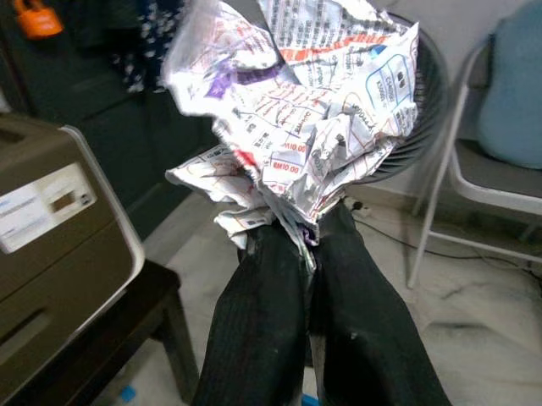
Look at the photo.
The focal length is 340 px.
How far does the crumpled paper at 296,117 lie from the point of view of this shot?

Depth: 9.2cm.

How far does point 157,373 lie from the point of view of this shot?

Depth: 85.9cm.

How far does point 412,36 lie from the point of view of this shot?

Depth: 10.2cm.

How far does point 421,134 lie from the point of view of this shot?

Depth: 51.3cm.

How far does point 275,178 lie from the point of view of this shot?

Depth: 7.7cm.

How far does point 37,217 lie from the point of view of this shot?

Depth: 33.4cm.

